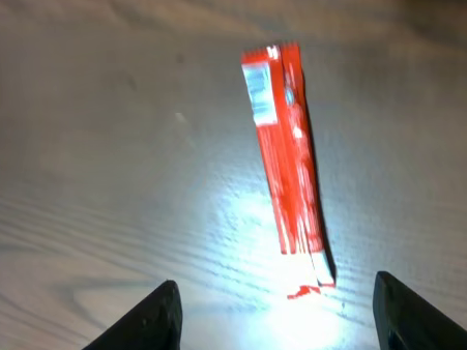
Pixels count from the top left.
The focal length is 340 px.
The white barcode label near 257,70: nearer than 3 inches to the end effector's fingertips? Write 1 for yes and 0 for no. 0
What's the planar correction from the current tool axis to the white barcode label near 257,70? left by 0.3 inches, up by 1.9 inches
